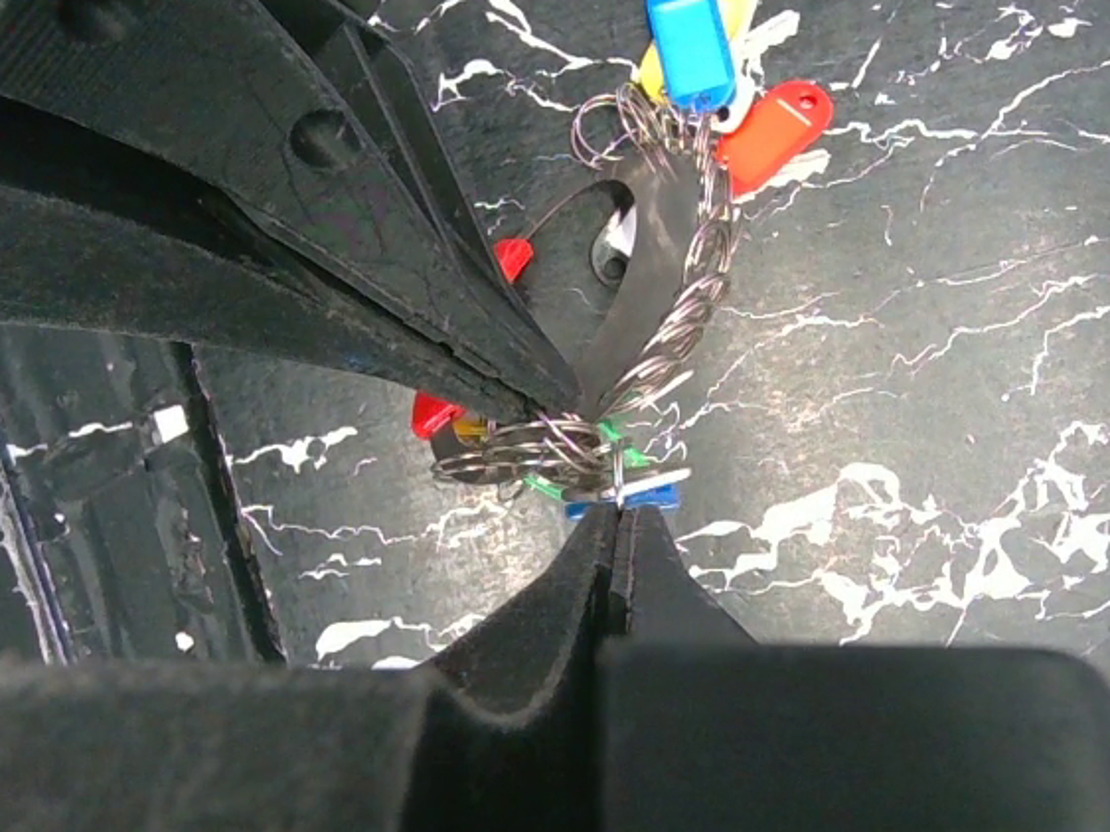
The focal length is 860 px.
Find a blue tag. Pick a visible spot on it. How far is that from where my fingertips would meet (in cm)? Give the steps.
Where the fingertips would meet: at (619, 523), depth: about 14.9 cm
Blue tag: at (684, 12), depth: about 25.5 cm
Ahead = object depth - fingertip depth = 25.5 - 14.9 = 10.6 cm
Right of the fingertips: about 1.4 cm
Down from the fingertips: about -14.0 cm
Total distance = sqrt(ahead^2 + right^2 + down^2) = sqrt(10.6^2 + 1.4^2 + (-14.0)^2) = 17.6 cm
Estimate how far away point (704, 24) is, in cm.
25.6
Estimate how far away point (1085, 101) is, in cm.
27.9
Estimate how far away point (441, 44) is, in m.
0.275
